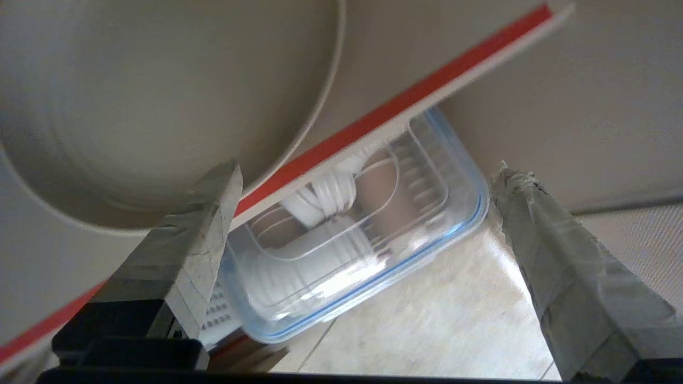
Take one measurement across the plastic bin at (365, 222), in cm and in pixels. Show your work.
Real span ≈ 31.0 cm
Endpoints: (228, 304), (471, 160)
Span in pixels = √((471 - 228)² + (304 - 160)²) = 282 px
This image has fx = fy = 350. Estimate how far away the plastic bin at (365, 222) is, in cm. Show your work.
Distance = focal length × real span / span in pixels = 350 × 31.0 / 282 = 38.5 cm
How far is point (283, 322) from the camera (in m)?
0.373
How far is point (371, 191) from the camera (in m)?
0.418
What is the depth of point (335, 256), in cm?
38.5
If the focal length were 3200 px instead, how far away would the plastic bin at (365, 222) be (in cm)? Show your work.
Distance = focal length × real span / span in pixels = 3200 × 31.0 / 282 = 351.8 cm
